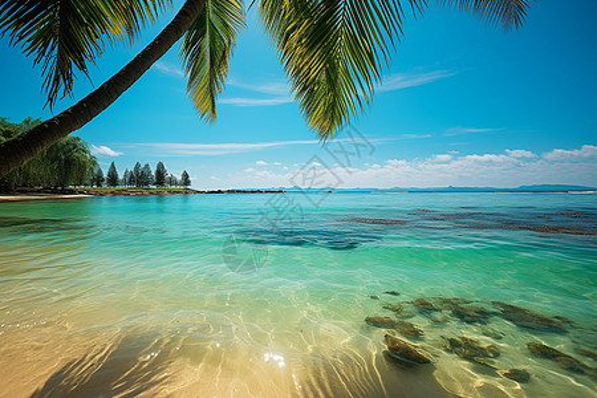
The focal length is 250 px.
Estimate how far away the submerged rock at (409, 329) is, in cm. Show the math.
Edge pixels: (394, 326), (423, 333)
True size ≈ 35.5 cm
Size in pixels = √((423 − 394)² + (333 − 326)²) = 30 px
Distance = focal length × true size ÷ size in pixels = 250 × 35.5 ÷ 30 = 295.8 cm
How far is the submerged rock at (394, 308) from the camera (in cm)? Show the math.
Edge pixels: (382, 306), (403, 308)
True size ≈ 31.5 cm
Size in pixels = √((403 − 382)² + (308 − 306)²) = 21 px
Distance = focal length × true size ÷ size in pixels = 250 × 31.5 ÷ 21 = 375.0 cm
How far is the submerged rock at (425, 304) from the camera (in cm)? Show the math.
Edge pixels: (412, 301), (440, 310)
True size ≈ 43.0 cm
Size in pixels = √((440 − 412)² + (310 − 301)²) = 29 px
Distance = focal length × true size ÷ size in pixels = 250 × 43.0 ÷ 29 = 370.7 cm
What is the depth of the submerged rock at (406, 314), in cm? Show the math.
Edge pixels: (394, 315), (416, 314)
True size ≈ 29.9 cm
Size in pixels = √((416 − 394)² + (315 − 314)²) = 22 px
Distance = focal length × true size ÷ size in pixels = 250 × 29.9 ÷ 22 = 339.8 cm
